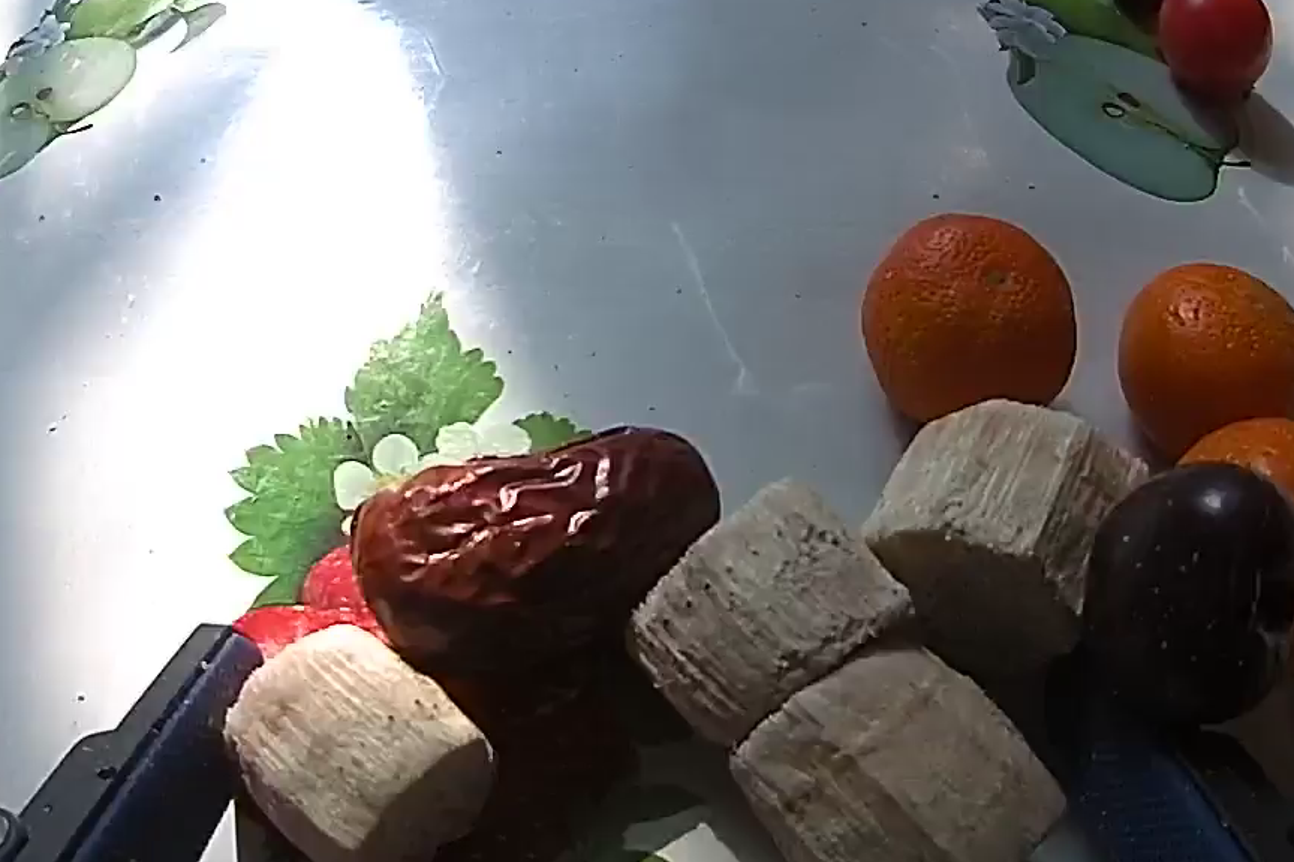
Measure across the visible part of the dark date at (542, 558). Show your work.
Real size ≈ 2.2 cm
Opposite edges: (521, 456), (562, 653)
Size in pixels = sqrt((562 - 521)^2 + (653 - 456)^2) = 201 px
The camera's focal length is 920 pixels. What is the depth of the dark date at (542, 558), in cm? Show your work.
Depth = focal length * real size / size in pixels = 920 * 2.2 / 201 = 10.1 cm
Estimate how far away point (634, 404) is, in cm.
13.5
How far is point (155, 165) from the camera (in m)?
0.169
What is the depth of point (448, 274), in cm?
15.0
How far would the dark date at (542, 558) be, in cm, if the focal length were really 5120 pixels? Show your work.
Depth = focal length * real size / size in pixels = 5120 * 2.2 / 201 = 56.0 cm
